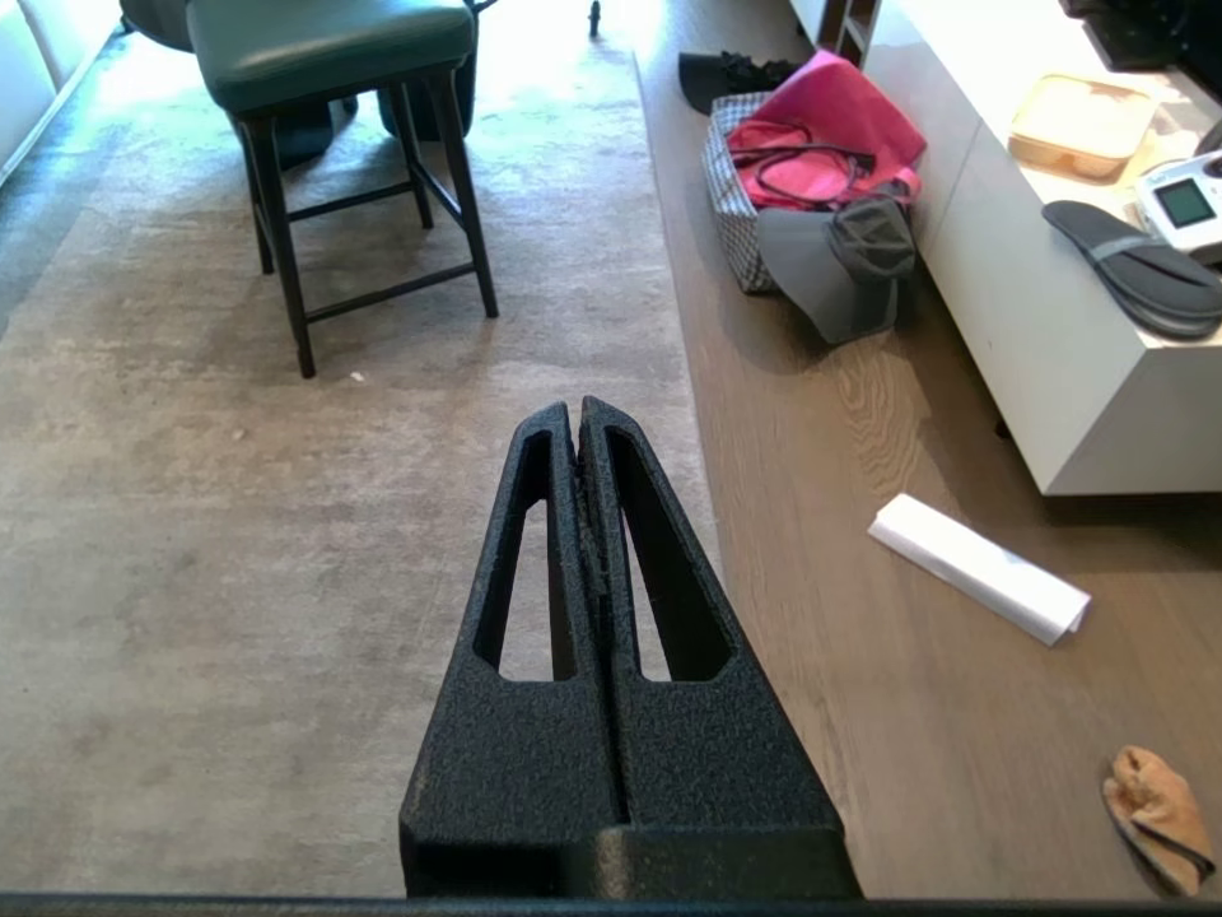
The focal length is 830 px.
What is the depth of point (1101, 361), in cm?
107.3
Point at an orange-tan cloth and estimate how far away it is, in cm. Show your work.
Pixel: (1158, 814)
Edge pixels: (1129, 845), (1193, 794)
Span in the image = sqrt((1193 - 1129)^2 + (845 - 794)^2) = 82 px
True span ≈ 9.4 cm
Distance from the camera = focal length * true span / span in the image = 830 * 9.4 / 82 = 95.1 cm
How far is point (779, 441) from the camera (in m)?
1.45
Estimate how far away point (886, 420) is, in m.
1.47
